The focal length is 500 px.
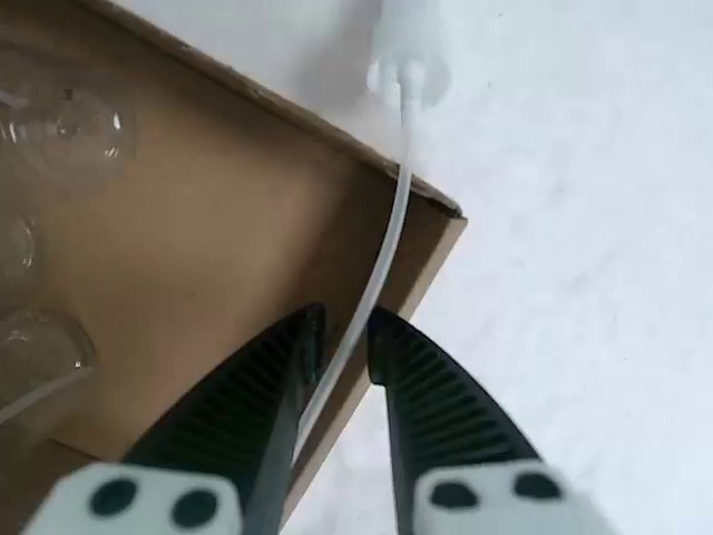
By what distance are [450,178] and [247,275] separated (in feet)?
0.27

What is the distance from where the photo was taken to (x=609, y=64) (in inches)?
7.04

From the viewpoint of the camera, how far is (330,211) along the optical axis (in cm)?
17.9

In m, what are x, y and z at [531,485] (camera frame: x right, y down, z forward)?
(0.025, 0.033, 0.075)

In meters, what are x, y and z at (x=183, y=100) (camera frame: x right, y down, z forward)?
(-0.060, -0.055, 0.166)

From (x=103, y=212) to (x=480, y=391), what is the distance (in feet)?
0.46

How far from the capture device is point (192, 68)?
0.542 ft

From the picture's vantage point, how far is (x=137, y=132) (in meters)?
0.17

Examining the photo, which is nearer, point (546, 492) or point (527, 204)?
point (546, 492)

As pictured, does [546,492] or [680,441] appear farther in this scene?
[680,441]

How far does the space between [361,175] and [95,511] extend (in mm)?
131

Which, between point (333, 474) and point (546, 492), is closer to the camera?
point (546, 492)

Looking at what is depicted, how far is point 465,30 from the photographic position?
173 millimetres

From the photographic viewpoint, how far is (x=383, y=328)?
131 millimetres

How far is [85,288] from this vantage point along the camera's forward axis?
17.8 cm

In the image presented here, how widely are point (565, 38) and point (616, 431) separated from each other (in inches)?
6.18

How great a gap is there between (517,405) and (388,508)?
6.9 cm

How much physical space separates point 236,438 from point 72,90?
0.13 meters

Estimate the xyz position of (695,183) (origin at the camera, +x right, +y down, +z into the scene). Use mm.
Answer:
(125, -32, 191)

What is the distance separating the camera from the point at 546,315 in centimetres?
19.7

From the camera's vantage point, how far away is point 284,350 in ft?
0.39
